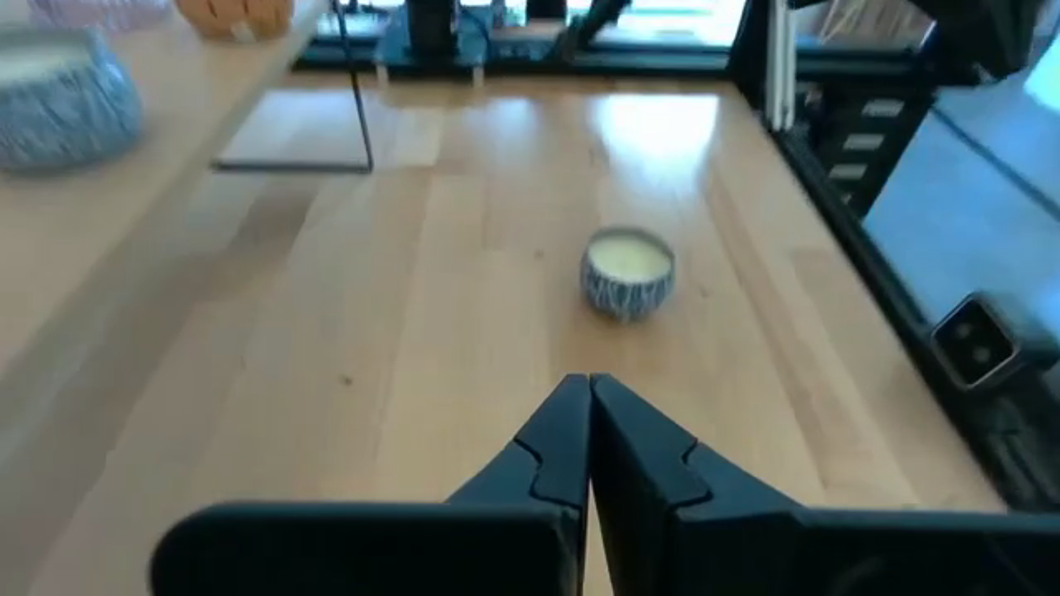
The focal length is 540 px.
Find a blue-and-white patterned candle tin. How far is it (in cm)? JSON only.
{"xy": [626, 259], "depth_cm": 35.7}
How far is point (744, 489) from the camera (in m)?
0.06
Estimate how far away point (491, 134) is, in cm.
52.2
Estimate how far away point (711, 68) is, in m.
0.62
